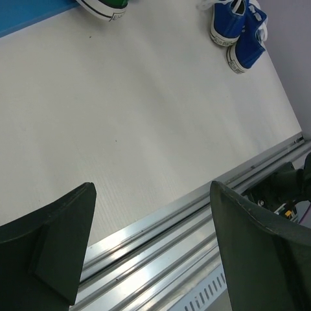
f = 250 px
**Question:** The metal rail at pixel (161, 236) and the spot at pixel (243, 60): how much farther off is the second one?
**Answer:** My estimate is 0.208 m.

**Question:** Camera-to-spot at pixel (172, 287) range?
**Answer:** That's 0.361 m.

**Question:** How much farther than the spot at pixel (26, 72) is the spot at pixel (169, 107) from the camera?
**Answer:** 0.129 m more distance.

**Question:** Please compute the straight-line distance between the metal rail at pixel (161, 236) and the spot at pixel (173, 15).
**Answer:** It comes to 0.442 m.

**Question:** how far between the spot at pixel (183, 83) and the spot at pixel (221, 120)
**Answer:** 0.113 m or so.

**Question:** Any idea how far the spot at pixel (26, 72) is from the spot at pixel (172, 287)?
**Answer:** 0.357 m or so.

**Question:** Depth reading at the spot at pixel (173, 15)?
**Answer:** Roughly 0.527 m.

